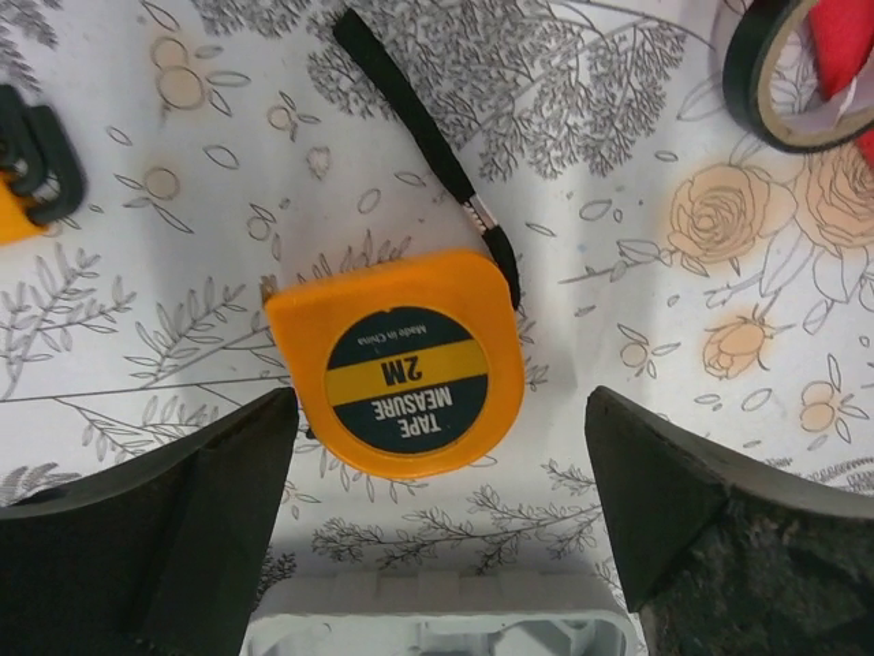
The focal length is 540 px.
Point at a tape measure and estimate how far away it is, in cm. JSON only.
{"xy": [402, 351], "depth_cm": 13.4}
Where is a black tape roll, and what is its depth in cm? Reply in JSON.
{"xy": [814, 130], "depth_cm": 12.6}
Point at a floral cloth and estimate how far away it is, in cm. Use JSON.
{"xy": [697, 265], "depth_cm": 14.7}
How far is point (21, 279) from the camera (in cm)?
14.4
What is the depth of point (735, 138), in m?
0.14
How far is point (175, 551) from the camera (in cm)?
8.4
